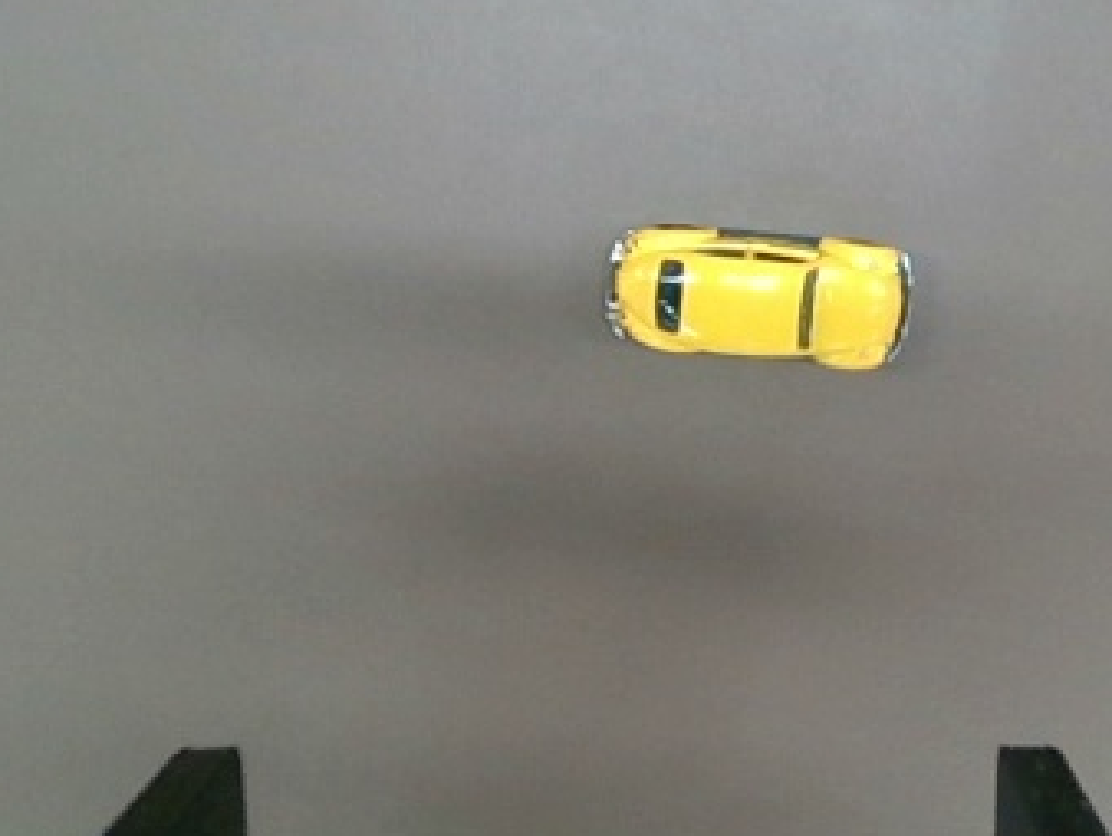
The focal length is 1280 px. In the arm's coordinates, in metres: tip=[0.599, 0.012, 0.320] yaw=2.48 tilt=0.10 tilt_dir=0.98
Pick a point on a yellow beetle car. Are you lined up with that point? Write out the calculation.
Yellow beetle car: pixel (689, 291)
Where the gripper would land: (668, 313)
Gap right in the image: about 0.007 m
Gap up in the image: about 0.008 m
Image right, in the arm's axes = (cos(yaw), sin(yaw)) = (cos(2.48), sin(2.48)) = (-0.789, 0.614)
Image up, in the arm's axes = (-sin(yaw), cos(yaw)) = (-0.614, -0.789)
Move = gap right * image right + gap up * image up = 0.007 * (-0.789, 0.614) + 0.008 * (-0.614, -0.789) = (-0.010, -0.002) m
Goal = tip + move = (0.599, 0.012) + (-0.010, -0.002) = (0.589, 0.010) m
Distance to move = sqrt((-0.010)^2 + (-0.002)^2) = 0.010 m
Lined up (within 0.02 m)? 0.010 < 0.02, so yes
